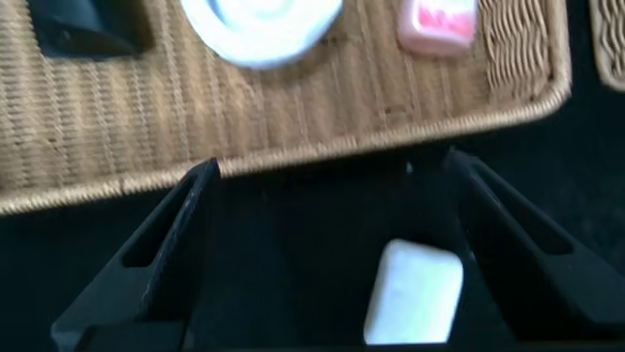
what is distance of the white bar at (x=413, y=292) to the camera
Round it. Close to 23 centimeters.
Work out how far the surface at (x=178, y=62) is from the camera's viewpoint. Round it. It's roughly 23 centimeters from the lens.
Is the gap between the camera and the surface at (x=289, y=238) smaller than 20 centimeters? no
Along the viewing direction, how far away is the surface at (x=289, y=152)? Round it. Its depth is about 18 centimeters.
